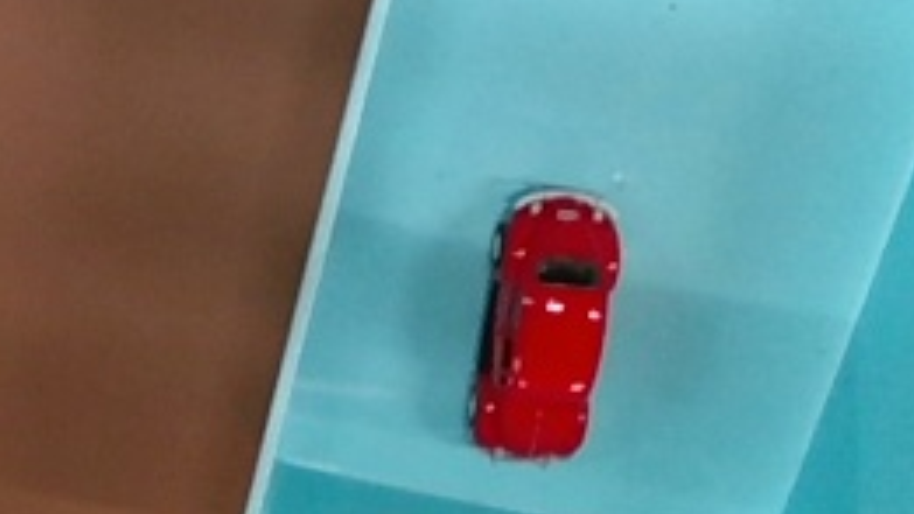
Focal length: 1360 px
**Ignore everything else; how wide is the car (cm)?**
4.4 centimeters.

**Give an estimate of the overall length of the car. Answer in cm.**
10.5 centimeters.

**please estimate depth for the car
Answer in cm.**
50.7 centimeters.

**How far is the blue box from where the picture was taken (cm)?**
50.6 centimeters.

